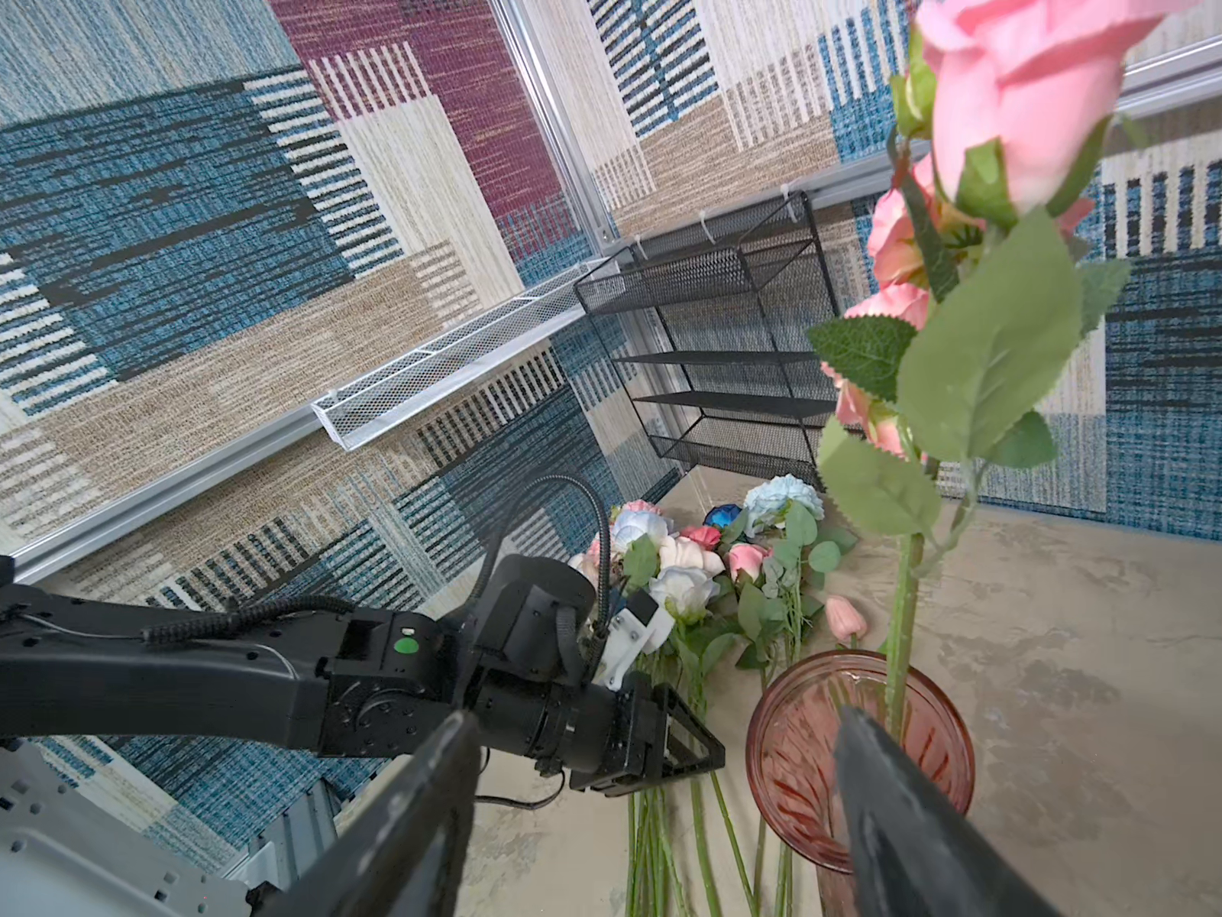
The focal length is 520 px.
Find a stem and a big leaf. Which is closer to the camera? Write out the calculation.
Stem: at (725, 807), depth ≈ 45.3 cm
Big leaf: at (984, 361), depth ≈ 16.2 cm
Compare the depths: 16.2 < 45.3
Answer: big leaf
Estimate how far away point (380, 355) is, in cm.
68.7
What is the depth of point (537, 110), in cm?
78.9
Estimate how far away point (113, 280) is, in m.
0.522
